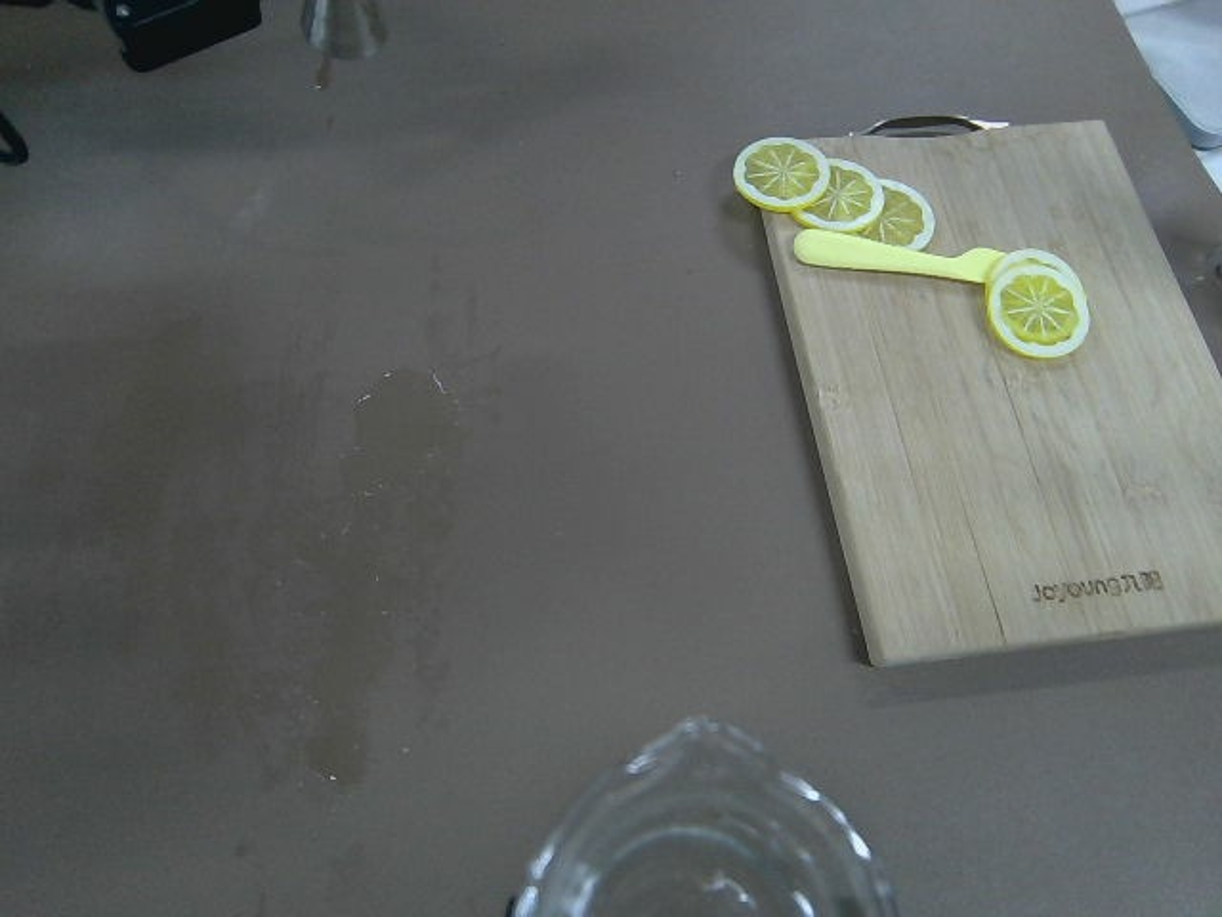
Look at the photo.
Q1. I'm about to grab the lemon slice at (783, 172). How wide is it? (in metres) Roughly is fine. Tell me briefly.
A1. The lemon slice at (783, 172): about 0.06 m.

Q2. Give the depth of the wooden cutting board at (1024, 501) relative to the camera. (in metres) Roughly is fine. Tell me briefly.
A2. Roughly 0.47 m from the viewpoint.

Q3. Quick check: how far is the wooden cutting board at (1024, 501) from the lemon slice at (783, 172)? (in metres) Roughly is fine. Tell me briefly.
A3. roughly 0.24 m

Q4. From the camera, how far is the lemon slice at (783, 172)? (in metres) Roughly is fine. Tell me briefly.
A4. Roughly 0.54 m from the viewpoint.

